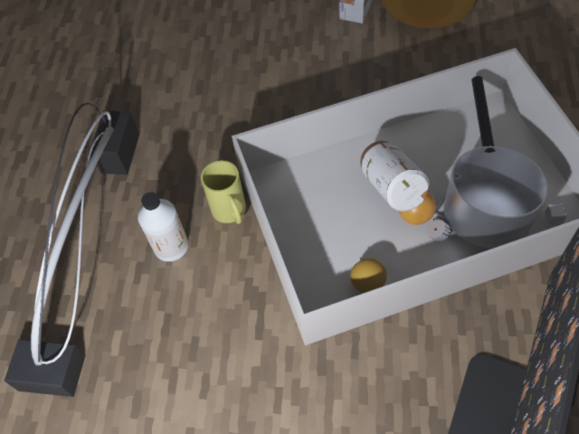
1. Does the jar at 394,175 fall at a range of less than 3000 mm from the camera? Answer in JSON.
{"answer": true}
2. Let me know the depth of the bottle at 162,228. (in millimetres) Answer in JSON.
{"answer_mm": 1179}
3. which one closer to camera, the spot at pixel 507,429 or the mug at 226,198? Answer in JSON.
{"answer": "spot at pixel 507,429"}
